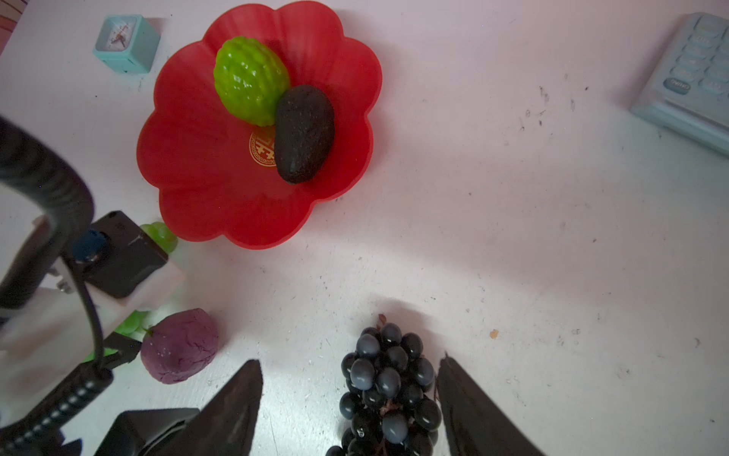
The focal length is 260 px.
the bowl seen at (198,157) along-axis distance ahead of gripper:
0.239m
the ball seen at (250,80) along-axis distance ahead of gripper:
0.221m
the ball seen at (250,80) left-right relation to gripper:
left
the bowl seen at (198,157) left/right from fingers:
left: 0.186m
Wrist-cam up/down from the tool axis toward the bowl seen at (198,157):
up
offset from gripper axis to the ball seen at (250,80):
left: 0.104m; up: 0.096m
